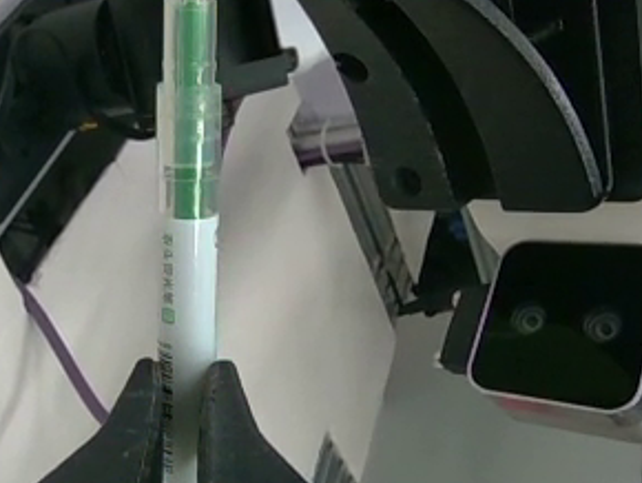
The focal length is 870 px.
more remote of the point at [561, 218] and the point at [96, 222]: point at [96, 222]
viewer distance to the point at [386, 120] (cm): 19.6
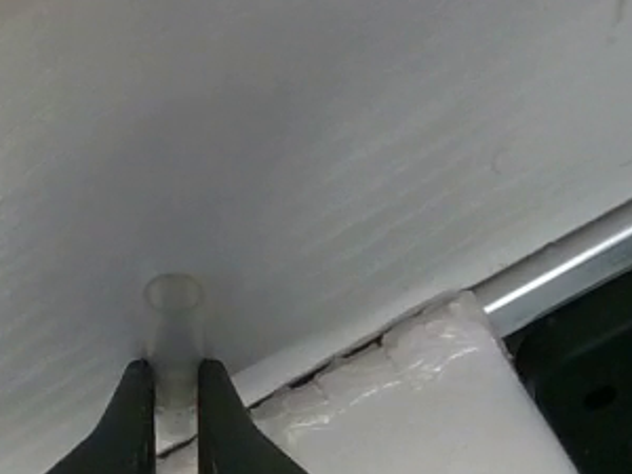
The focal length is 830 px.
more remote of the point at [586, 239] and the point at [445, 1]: point at [586, 239]
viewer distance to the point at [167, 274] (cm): 13.4
